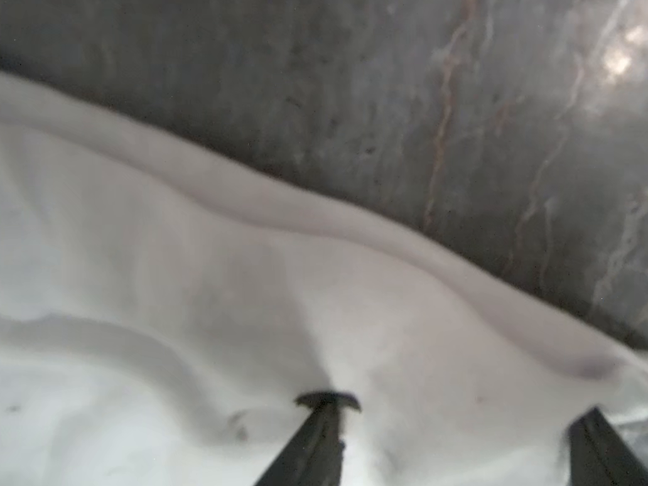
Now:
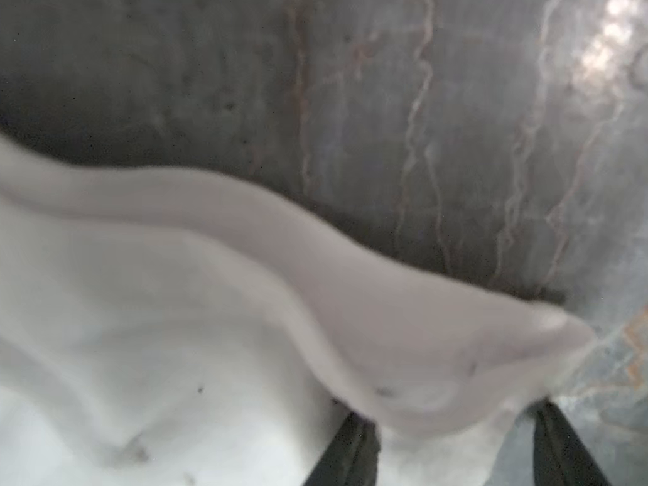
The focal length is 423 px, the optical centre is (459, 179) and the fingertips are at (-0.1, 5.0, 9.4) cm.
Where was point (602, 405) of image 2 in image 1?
out of view
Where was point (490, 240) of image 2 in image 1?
[588, 287]
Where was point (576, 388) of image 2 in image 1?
[641, 425]
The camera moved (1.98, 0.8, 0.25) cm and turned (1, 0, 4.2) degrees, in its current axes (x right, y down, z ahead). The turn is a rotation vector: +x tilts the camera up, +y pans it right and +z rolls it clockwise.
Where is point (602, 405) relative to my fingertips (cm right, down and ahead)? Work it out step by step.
Same point in image 1: out of view, so can't triangulate
Depth by eye ≈ 9.8 cm
Right of the camera ≈ 3.3 cm
Down from the camera ≈ 4.9 cm
Offset = (right, down, depth) - fingertips = (3.3, 4.9, 9.8) - (-0.1, 5.0, 9.4) = (3.4, -0.1, 0.4) cm
Between the fingers? maybe
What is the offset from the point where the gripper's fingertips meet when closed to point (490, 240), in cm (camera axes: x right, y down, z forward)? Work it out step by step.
Same point in image 1: (588, 287)
Lens distortion: small
Corrected for the turn = (588, 287) rotated by (-1, 0, -4.2) degrees = (596, 285)
Parallax in x = 596 - 490 = 106 px
Pixels from centre = 596 - 459 = 137 px
Depth = (focal length × move right - pixels from centre × move ahead) / parallax = (423 × 1.98 - 137 × 0.25) / 106 = (837.54 - 34.25) / 106 = 803.29 / 106 = 7.6 cm
Right of the camera = (x - centre x) × depth / focal length = (490 - 459) × 7.6 / 423 = 0.6 cm
Down from the camera = (y - centre y) × depth / focal length = (240 - 179) × 7.6 / 423 = 1.1 cm
Offset = (right, down, depth) - fingertips = (0.6, 1.1, 7.6) - (-0.1, 5.0, 9.4) = (0.7, -3.9, -1.8) cm
Between the fingers? no
